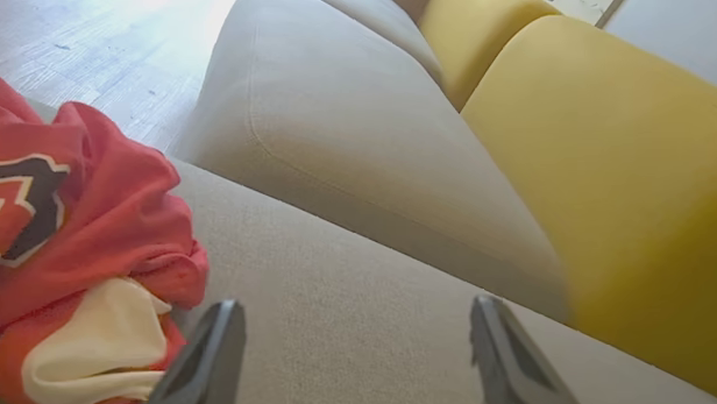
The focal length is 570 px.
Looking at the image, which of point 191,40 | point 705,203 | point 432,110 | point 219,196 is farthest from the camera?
point 191,40

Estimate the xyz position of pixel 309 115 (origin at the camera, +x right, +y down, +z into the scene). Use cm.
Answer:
(-6.6, -11.4, 78.2)

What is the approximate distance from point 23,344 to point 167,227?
0.098 metres

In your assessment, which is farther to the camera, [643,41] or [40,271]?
[643,41]

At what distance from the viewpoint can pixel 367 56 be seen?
131.5 centimetres

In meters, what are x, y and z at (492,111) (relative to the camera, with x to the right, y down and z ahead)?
(0.367, -0.245, 1.592)

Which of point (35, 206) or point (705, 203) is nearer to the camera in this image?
point (35, 206)

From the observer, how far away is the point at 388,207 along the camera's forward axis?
73.2cm

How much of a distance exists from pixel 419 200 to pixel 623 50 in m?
0.747

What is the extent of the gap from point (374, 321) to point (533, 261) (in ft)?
1.703

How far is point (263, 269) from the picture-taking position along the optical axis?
14.91 inches

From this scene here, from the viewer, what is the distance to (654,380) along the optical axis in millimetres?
586

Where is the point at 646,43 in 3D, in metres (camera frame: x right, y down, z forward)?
(0.829, -0.453, 1.687)

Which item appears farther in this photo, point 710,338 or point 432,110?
point 432,110

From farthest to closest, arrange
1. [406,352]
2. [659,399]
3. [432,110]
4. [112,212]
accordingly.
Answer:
[432,110] → [659,399] → [406,352] → [112,212]

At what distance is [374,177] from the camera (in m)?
0.743

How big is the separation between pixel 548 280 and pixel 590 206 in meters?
0.218

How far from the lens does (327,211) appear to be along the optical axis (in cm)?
70.0

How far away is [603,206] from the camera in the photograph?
0.971 meters

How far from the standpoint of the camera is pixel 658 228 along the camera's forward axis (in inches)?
32.91

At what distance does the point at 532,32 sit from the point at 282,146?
116.0 centimetres

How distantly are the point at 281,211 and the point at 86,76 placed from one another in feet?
3.702

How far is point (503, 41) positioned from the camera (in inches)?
72.88
